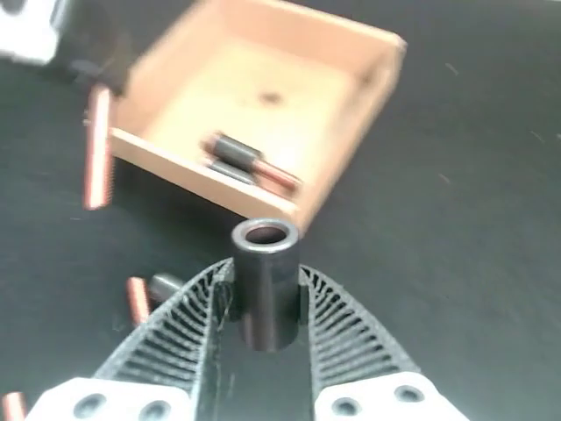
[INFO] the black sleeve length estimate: 43 mm
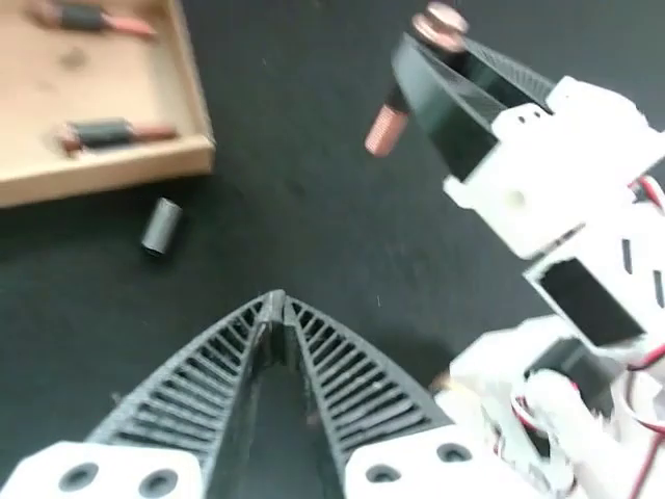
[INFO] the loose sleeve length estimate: 39 mm
